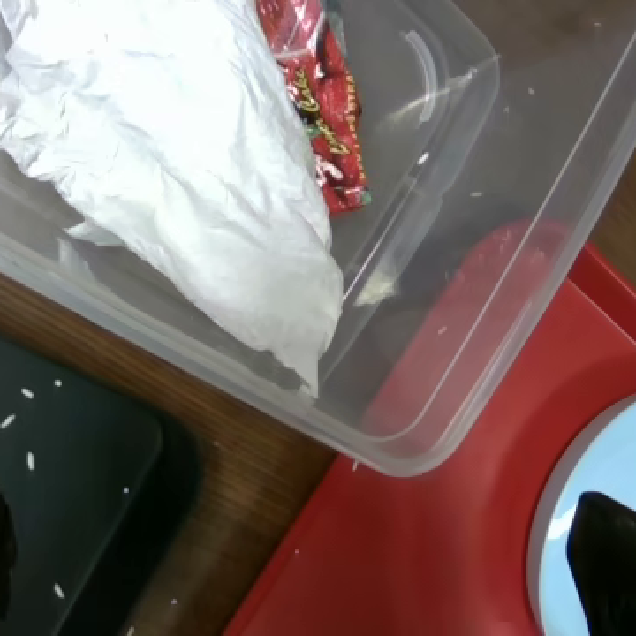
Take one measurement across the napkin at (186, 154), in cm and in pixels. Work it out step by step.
Physical span ≈ 8.4 cm
Edges: (125, 246), (265, 37)
Span in pixels = √((265 - 125)² + (246 - 37)²) = 252 px
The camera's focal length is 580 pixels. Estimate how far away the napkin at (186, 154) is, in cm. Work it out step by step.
Depth = focal length × physical span / span in pixels = 580 × 8.4 / 252 = 19.3 cm
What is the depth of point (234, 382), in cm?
14.2
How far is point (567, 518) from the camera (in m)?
0.312
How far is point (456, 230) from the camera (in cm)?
26.1
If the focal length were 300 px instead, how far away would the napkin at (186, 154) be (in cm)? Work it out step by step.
Depth = focal length × physical span / span in pixels = 300 × 8.4 / 252 = 10.0 cm
